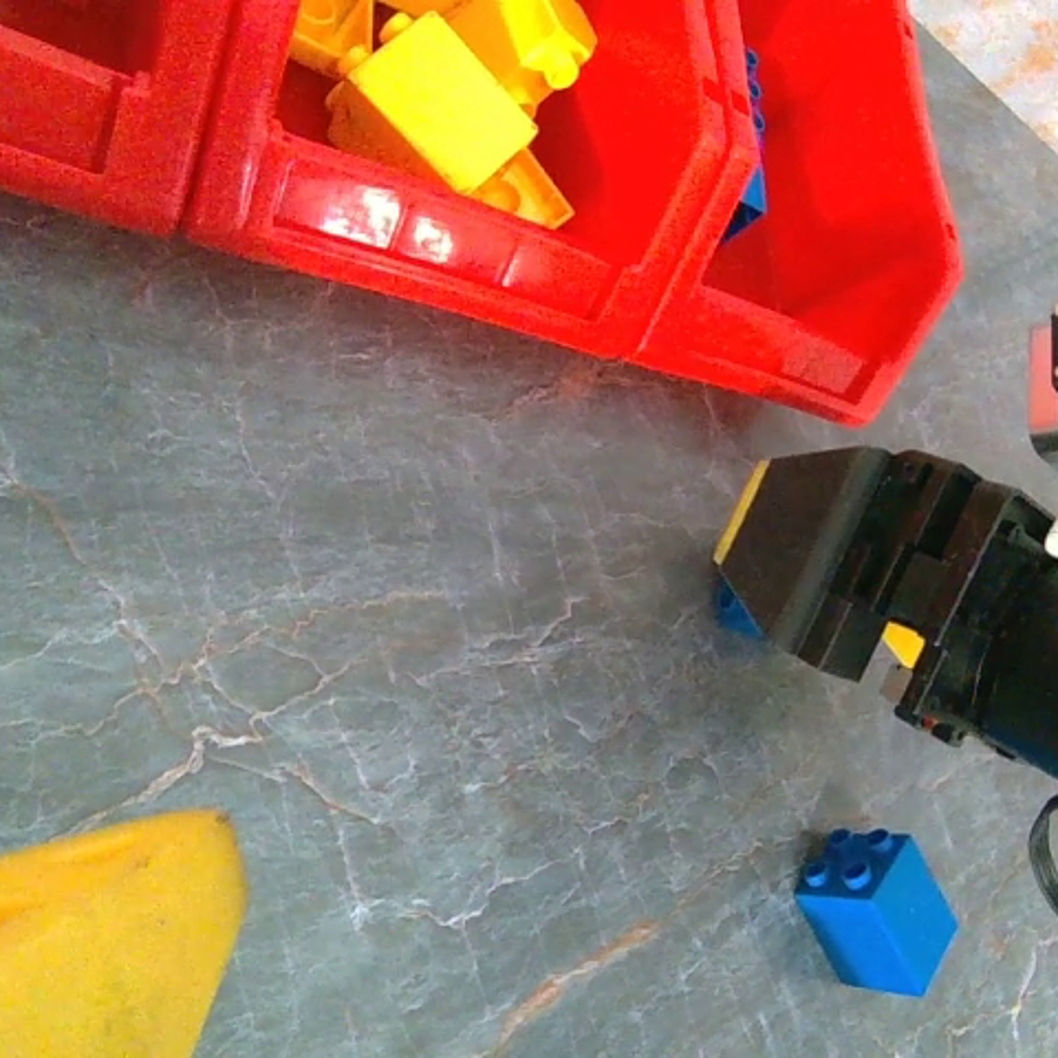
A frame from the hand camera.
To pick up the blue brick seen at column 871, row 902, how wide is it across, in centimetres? About 4.3cm.
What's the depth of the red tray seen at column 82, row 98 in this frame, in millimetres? Looks like 162mm.
